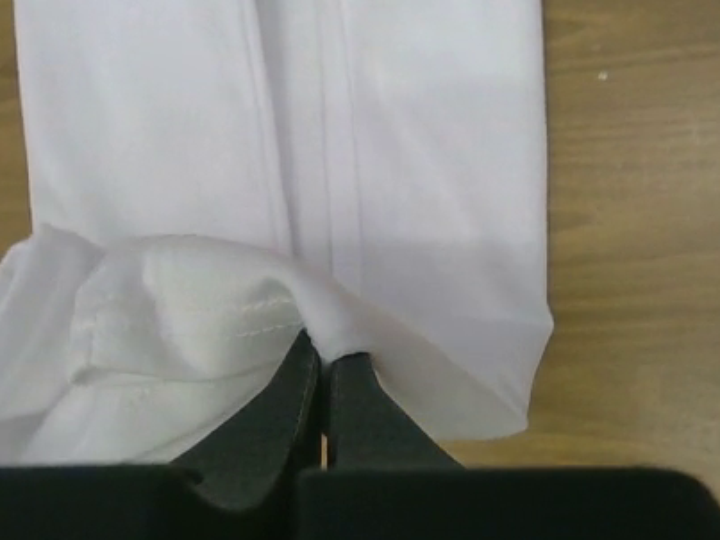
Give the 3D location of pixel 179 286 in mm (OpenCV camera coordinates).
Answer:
(-42, 4, 165)

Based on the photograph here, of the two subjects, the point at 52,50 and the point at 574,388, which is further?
the point at 52,50

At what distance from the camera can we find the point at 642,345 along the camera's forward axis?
0.27 m

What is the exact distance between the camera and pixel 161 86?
30.4 centimetres

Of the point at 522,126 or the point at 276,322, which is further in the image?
the point at 522,126

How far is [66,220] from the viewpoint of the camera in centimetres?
32.0

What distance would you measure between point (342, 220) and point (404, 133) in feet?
0.14

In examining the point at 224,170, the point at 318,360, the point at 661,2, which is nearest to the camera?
the point at 318,360

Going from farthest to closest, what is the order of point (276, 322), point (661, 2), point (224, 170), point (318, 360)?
1. point (224, 170)
2. point (661, 2)
3. point (276, 322)
4. point (318, 360)

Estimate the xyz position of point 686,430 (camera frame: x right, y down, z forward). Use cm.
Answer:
(12.3, 6.0, 26.4)

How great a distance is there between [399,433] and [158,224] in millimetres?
241

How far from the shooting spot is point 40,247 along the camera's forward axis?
0.18 metres

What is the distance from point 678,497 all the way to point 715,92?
0.842ft

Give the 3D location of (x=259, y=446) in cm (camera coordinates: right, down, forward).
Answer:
(-1.2, 2.2, 8.7)

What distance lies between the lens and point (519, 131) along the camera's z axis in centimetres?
26.8

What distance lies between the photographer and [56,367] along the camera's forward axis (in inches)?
7.07

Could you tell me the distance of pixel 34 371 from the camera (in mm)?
179

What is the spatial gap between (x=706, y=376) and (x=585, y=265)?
60 mm

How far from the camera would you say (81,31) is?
31.2 cm

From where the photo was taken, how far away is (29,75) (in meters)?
0.32

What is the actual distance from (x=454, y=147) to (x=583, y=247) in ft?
0.20

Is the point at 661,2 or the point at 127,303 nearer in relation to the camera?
the point at 127,303

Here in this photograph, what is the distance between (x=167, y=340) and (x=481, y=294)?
0.483 feet
